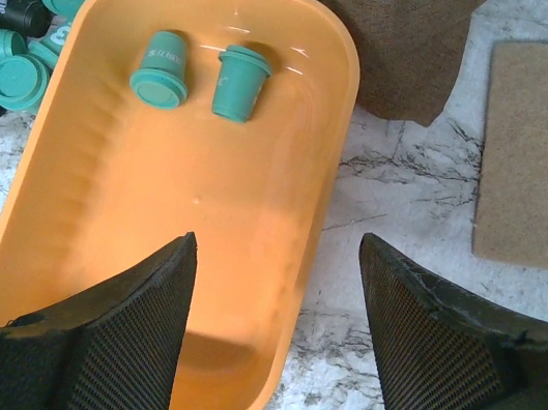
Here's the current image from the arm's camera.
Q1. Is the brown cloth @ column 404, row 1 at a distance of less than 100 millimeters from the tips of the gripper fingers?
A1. No.

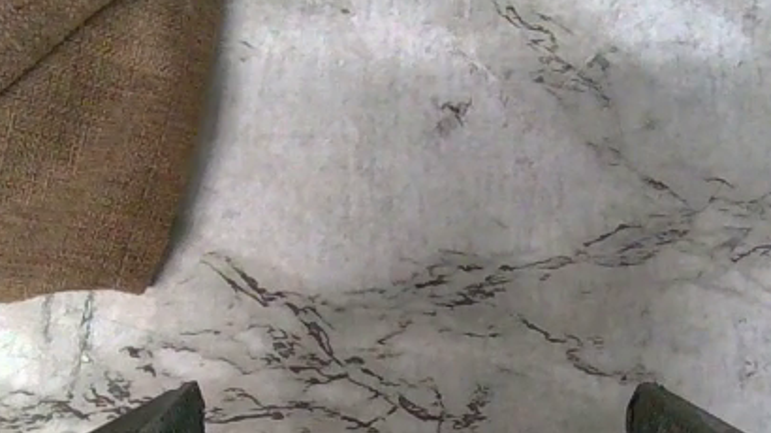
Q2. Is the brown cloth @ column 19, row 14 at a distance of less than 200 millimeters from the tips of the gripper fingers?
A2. Yes.

